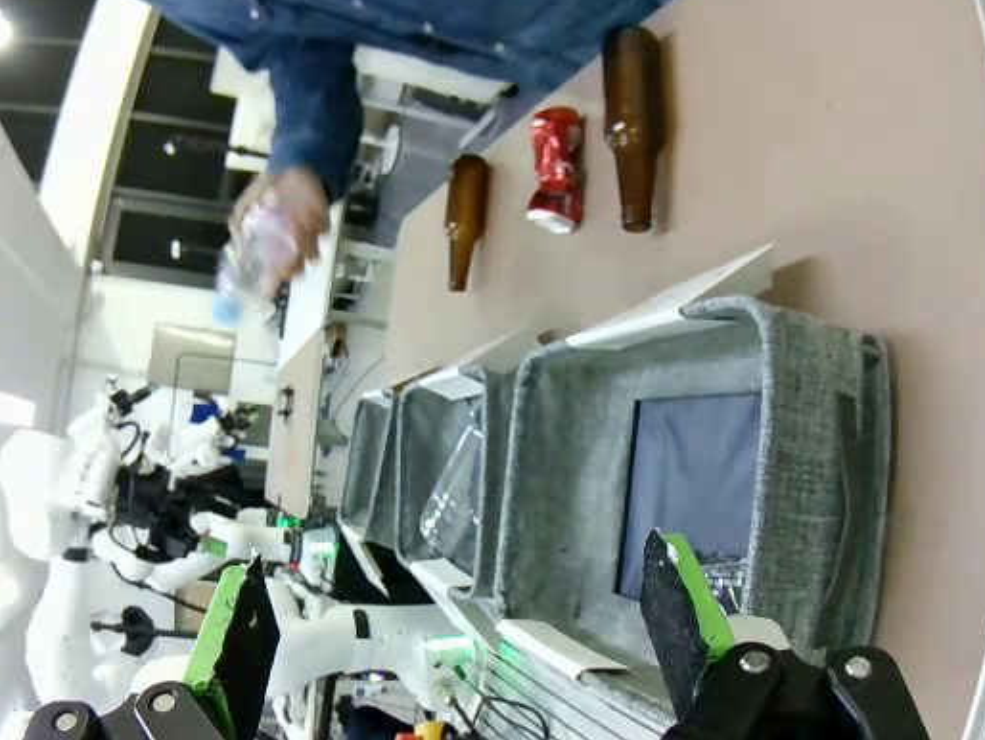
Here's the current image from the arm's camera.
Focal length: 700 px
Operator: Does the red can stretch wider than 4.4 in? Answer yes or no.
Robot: No
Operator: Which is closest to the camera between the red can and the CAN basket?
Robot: CAN basket
